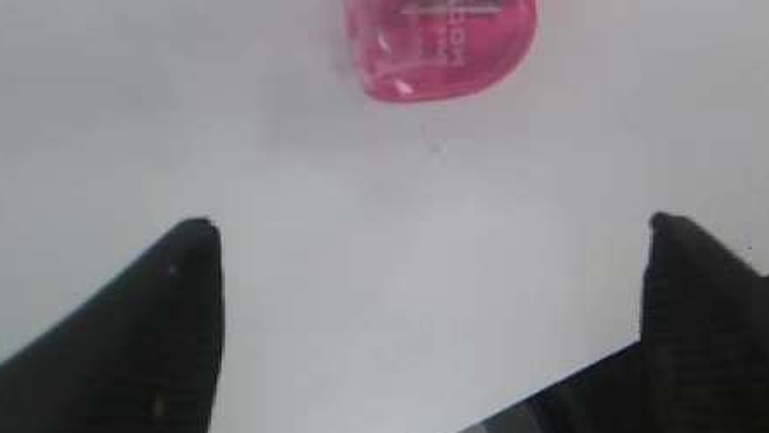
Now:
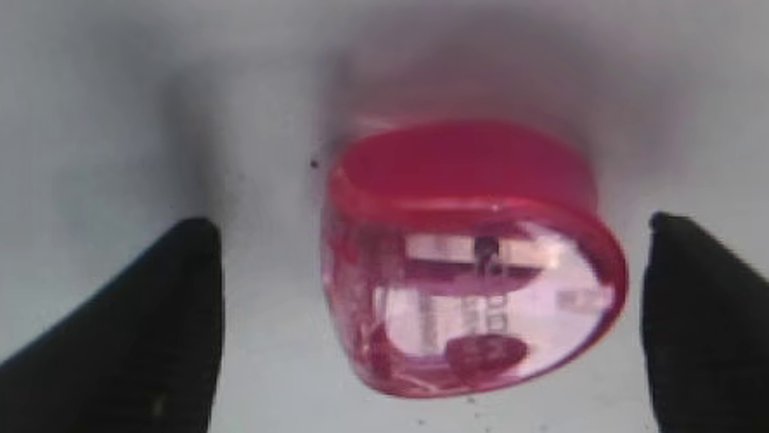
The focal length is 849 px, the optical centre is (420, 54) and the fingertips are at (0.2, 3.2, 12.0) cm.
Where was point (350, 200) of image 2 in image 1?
out of view
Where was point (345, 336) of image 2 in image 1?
[359, 65]
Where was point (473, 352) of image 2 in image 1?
[444, 54]
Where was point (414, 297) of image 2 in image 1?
[407, 25]
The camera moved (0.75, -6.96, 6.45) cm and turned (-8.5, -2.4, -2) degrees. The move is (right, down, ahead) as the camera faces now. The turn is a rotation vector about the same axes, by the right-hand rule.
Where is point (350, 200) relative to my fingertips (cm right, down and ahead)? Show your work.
Match in image 1: out of view, so can't triangulate
Depth by eye ~ 10.8 cm
Right of the camera = (x - centre x) * depth / focal length = (350 - 420) * 10.8 / 849 = -0.9 cm
Down from the camera = (y - centre y) * depth / focal length = (200 - 54) * 10.8 / 849 = 1.9 cm
Offset = (right, down, depth) - fingertips = (-0.9, 1.9, 10.8) - (0.2, 3.2, 12.0) = (-1.1, -1.3, -1.2) cm
If I closed now, would that point be between the fingertips? maybe
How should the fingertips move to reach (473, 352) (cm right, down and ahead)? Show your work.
Match in image 1: (444, 54)
Lens distortion: small
Without the rotation = (444, 54) rotated by (8.5, 2.4, 2) degrees = (482, -72)
Shift in y = -72 - 352 = -424 px
Pixels from centre = -72 - 54 = -126 px
Depth = (focal length * move down - pixels from centre * move ahead) / shift = (849 * (-6.96) - (-126) * 6.45) / (-424) = (-5909.04 - (-812.7)) / (-424) = -5096.34 / (-424) = 12.0 cm
Right of the camera = (x - centre x) * depth / focal length = (473 - 420) * 12.0 / 849 = 0.7 cm
Down from the camera = (y - centre y) * depth / focal length = (352 - 54) * 12.0 / 849 = 4.2 cm
Offset = (right, down, depth) - fingertips = (0.7, 4.2, 12.0) - (0.2, 3.2, 12.0) = (0.5, 1.0, 0.0) cm
If I closed now, would that point be between the fingertips? yes
